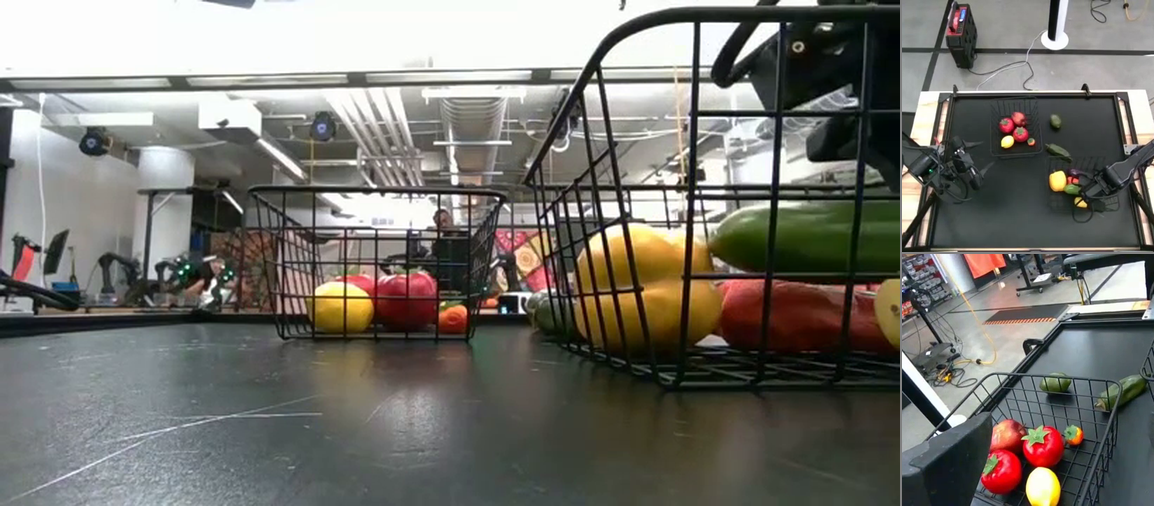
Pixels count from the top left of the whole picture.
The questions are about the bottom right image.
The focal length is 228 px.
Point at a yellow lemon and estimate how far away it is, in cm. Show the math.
Position in the image: (1043, 485)
Opposite edges: (1025, 486), (1060, 486)
Apparent span = 1060 - 1025 = 35 px
Actual span ≈ 5.2 cm
Depth = focal length · actual span / apparent span = 228 · 5.2 / 35 = 33.9 cm
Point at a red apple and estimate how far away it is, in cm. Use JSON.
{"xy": [1006, 434], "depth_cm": 40.9}
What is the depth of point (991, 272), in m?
5.967
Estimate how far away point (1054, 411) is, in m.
0.510
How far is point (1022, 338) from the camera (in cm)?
295.3
